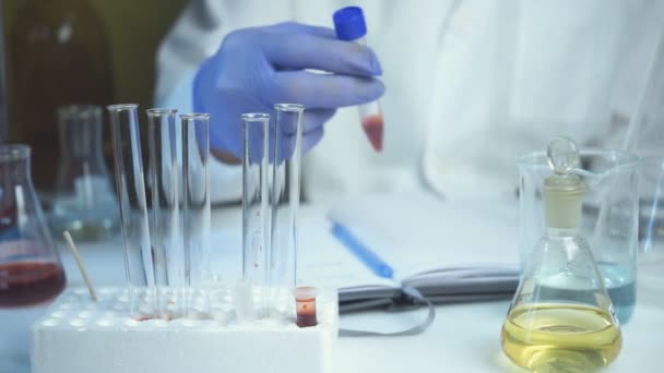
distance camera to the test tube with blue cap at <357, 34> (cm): 85
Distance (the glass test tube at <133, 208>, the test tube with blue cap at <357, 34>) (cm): 22
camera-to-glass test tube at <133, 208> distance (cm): 74
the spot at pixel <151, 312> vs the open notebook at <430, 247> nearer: spot at pixel <151, 312>
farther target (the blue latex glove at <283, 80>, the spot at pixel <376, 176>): spot at pixel <376, 176>
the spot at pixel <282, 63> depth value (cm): 91
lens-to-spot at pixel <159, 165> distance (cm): 73
